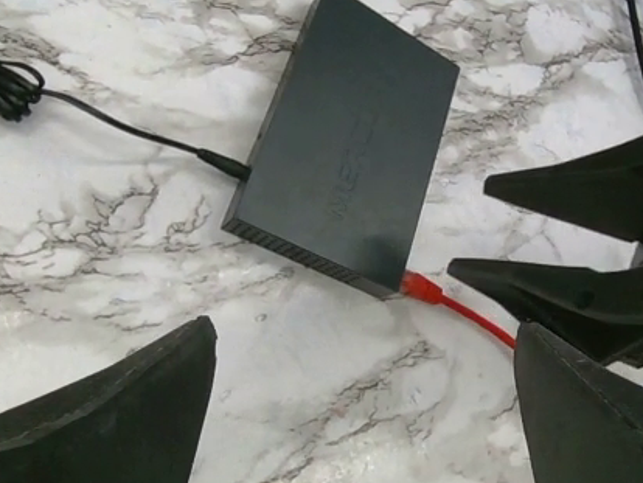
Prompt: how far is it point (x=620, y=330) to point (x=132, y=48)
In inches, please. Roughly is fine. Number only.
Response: 11

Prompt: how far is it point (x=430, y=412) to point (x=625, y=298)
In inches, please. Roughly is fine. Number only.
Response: 7

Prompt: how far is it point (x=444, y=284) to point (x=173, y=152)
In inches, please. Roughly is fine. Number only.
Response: 7

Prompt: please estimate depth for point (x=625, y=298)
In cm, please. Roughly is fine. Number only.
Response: 20

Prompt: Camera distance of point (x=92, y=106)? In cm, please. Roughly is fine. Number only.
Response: 32

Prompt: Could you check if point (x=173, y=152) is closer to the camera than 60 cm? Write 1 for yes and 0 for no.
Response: 1

